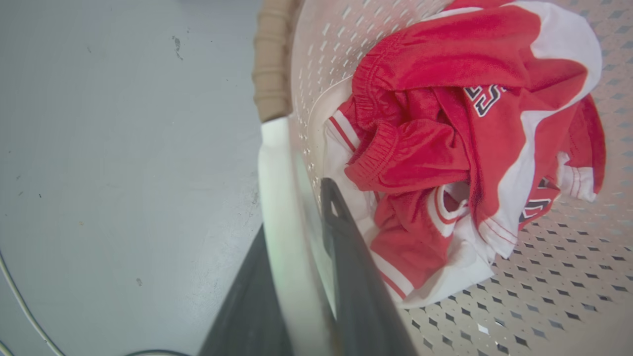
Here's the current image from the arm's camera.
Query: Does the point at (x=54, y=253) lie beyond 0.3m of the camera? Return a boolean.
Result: true
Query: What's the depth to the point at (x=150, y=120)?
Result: 40.2cm
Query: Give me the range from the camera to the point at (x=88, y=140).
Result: 39.5cm
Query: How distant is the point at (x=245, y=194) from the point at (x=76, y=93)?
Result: 32.7cm
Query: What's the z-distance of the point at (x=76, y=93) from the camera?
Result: 38.6cm
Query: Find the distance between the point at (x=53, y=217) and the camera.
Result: 40.1cm
